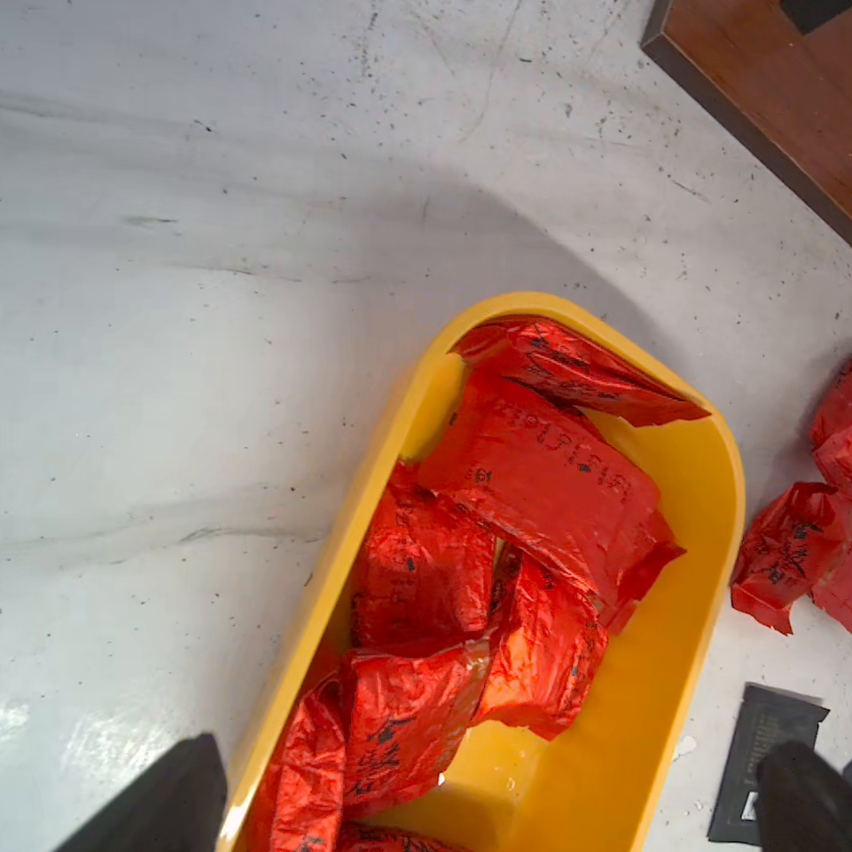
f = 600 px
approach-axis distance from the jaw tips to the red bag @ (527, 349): 0.147 m
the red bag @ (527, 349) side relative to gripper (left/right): right
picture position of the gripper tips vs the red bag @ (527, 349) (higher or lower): lower
